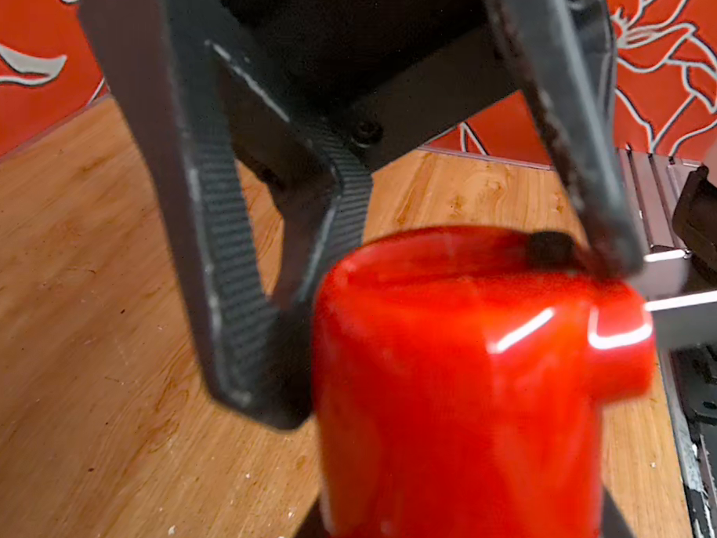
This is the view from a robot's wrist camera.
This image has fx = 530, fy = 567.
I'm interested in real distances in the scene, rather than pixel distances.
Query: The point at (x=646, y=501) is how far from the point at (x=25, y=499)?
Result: The straight-line distance between the point at (x=25, y=499) and the point at (x=646, y=501) is 15.4 in.
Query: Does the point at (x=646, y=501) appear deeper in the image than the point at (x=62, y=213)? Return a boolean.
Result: false
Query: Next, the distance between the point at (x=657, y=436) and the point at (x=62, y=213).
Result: The actual distance between the point at (x=657, y=436) and the point at (x=62, y=213) is close to 23.1 in.
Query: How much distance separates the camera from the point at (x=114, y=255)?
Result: The point at (x=114, y=255) sits 21.7 in from the camera.
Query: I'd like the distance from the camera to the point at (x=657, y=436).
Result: The image puts the point at (x=657, y=436) at a depth of 14.7 in.
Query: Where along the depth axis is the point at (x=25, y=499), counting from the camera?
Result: From the viewpoint of this photo, the point at (x=25, y=499) is 15.1 in away.
